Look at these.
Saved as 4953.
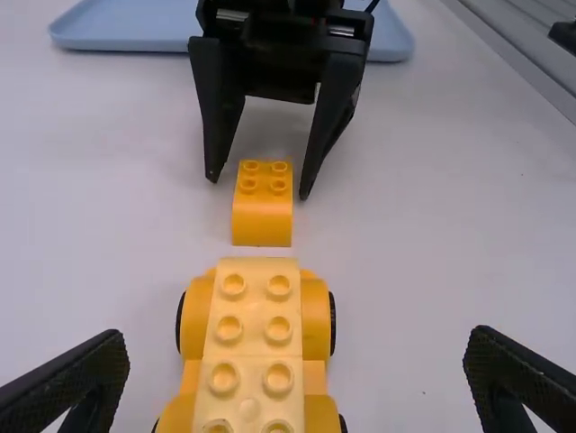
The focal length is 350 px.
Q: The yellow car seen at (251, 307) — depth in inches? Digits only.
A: 4.9
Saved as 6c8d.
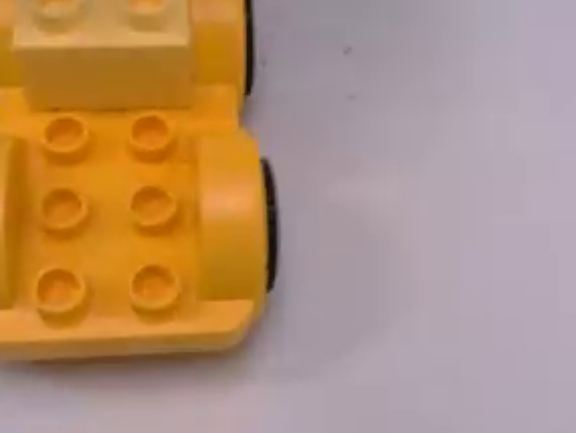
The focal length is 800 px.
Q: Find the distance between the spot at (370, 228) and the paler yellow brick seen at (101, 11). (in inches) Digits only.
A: 2.9
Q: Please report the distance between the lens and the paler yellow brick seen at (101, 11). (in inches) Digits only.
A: 5.7
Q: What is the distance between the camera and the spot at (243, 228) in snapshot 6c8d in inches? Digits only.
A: 5.4
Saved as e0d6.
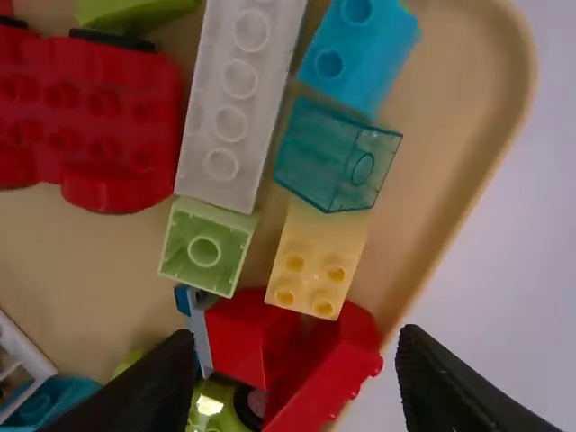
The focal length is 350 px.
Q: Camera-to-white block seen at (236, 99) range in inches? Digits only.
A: 4.9
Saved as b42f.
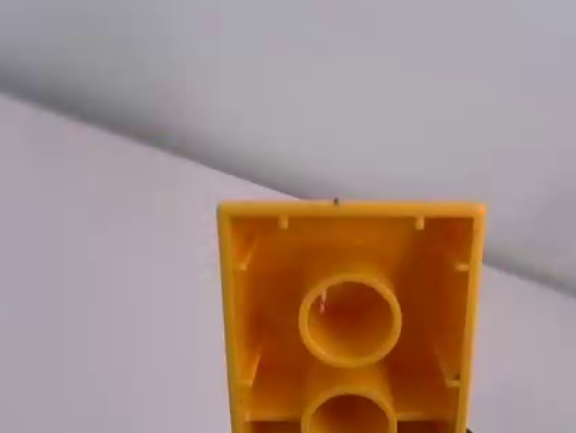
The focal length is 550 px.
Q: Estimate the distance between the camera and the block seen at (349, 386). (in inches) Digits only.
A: 2.7
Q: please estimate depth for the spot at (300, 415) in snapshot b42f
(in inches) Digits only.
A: 2.8
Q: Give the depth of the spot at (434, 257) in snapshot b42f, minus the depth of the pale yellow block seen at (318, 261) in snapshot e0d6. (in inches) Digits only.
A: -2.7
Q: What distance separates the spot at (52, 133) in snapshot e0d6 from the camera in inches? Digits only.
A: 5.1
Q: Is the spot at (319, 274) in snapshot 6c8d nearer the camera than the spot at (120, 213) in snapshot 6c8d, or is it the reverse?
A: spot at (120, 213) in snapshot 6c8d
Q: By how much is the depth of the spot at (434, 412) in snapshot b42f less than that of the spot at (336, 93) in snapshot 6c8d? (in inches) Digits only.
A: 4.8
